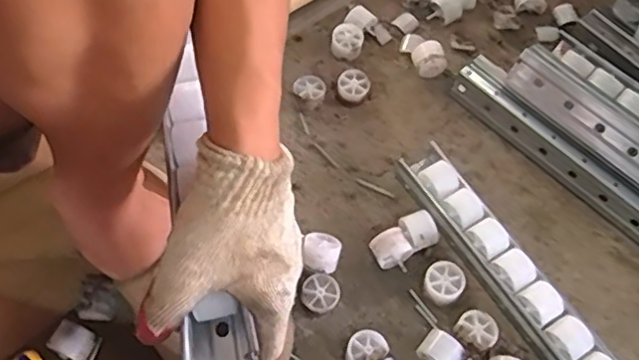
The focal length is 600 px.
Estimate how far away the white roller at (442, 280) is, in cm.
55.3
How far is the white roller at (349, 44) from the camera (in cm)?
68.7
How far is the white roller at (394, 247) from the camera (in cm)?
56.5
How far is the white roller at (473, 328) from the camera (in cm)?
53.4
